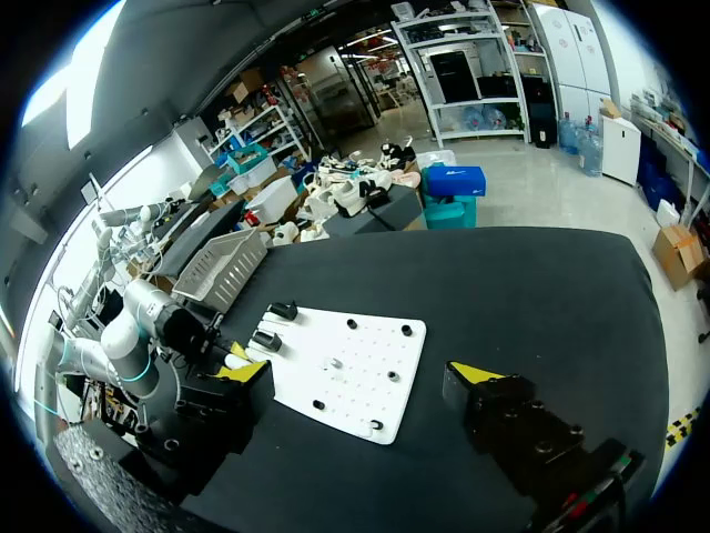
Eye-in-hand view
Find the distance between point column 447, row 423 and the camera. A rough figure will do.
200 mm
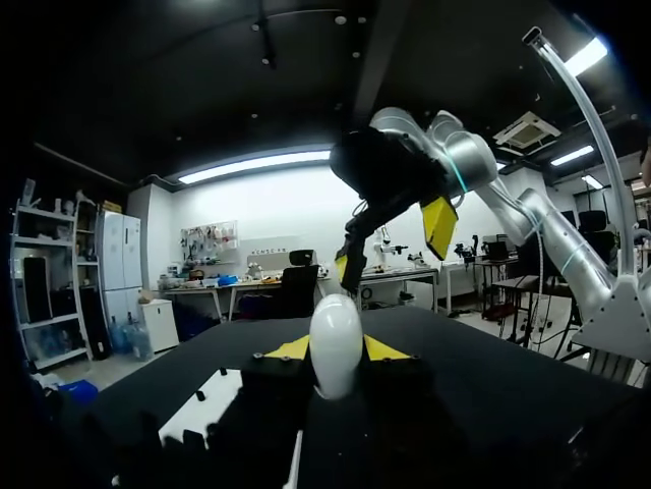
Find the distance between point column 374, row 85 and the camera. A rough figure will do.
1946 mm
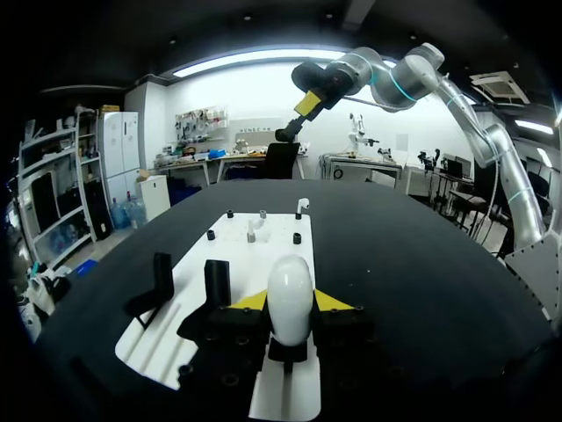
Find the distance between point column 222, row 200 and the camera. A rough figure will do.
439 mm
